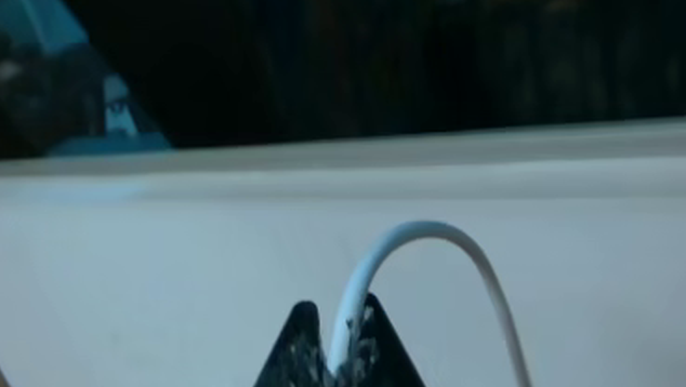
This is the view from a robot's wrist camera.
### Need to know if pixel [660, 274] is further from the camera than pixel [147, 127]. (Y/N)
N.

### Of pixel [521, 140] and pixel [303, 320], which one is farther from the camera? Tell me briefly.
Looks like pixel [521, 140].

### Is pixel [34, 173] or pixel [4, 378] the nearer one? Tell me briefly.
Pixel [34, 173] sits closer.

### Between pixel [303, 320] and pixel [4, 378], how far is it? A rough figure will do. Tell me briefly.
The distance is about 106 cm.

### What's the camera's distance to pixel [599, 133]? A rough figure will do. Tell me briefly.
Its depth is about 39 cm.

